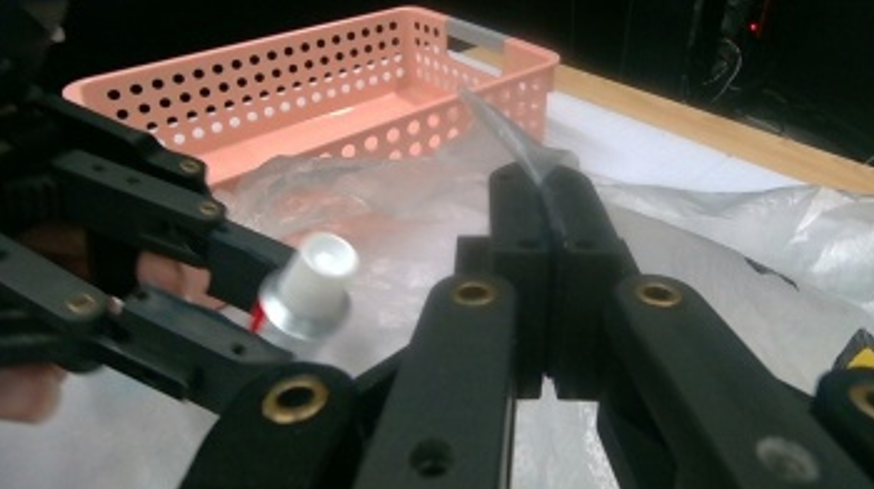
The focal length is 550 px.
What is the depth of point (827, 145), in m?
1.649
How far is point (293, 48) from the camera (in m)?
0.480
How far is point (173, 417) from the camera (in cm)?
24.9
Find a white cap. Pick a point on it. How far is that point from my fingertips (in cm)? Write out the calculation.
Where the fingertips would meet: pixel (533, 223), depth ~ 11.2 cm
White cap: pixel (310, 278), depth ~ 12.8 cm
Ahead = object depth - fingertip depth = 12.8 - 11.2 = 1.6 cm
Right of the fingertips ~ -5.1 cm
Down from the fingertips ~ 1.4 cm
Distance = sqrt(ahead**2 + right**2 + down**2) = sqrt(1.6**2 + (-5.1)**2 + 1.4**2) = 5.5 cm
